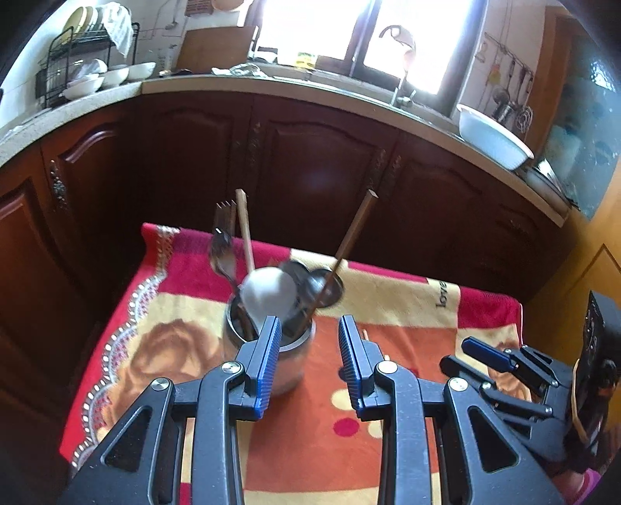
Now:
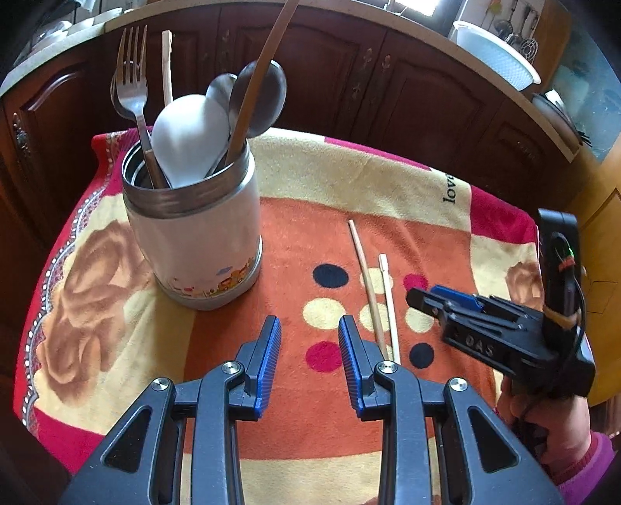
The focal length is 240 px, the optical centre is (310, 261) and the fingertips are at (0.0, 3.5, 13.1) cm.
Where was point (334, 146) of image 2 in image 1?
[355, 271]
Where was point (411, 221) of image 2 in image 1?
[409, 327]
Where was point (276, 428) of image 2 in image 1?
[311, 471]
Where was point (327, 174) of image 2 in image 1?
[348, 295]
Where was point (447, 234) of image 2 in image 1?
[437, 333]
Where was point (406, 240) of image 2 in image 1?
[405, 342]
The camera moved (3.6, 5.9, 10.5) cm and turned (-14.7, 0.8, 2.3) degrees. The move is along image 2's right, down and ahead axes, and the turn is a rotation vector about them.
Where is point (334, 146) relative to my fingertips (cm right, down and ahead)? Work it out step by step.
Same point in image 1: (355, 271)
Lens distortion: too large to triangulate
Depth by eye ≈ 27.7 cm
Right of the camera ≈ 3.0 cm
Down from the camera ≈ -14.4 cm
From the fingertips = (right, down, depth) − fingertips = (3.0, -14.4, 27.7) − (0.0, 3.5, 13.1) = (3.0, -17.9, 14.6) cm
Between the fingers? no
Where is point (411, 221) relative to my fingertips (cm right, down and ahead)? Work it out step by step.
Same point in image 1: (409, 327)
Lens distortion: too large to triangulate
Depth by eye ≈ 29.0 cm
Right of the camera ≈ 13.2 cm
Down from the camera ≈ -5.2 cm
From the fingertips = (right, down, depth) − fingertips = (13.2, -5.2, 29.0) − (0.0, 3.5, 13.1) = (13.2, -8.7, 15.9) cm
Between the fingers? no
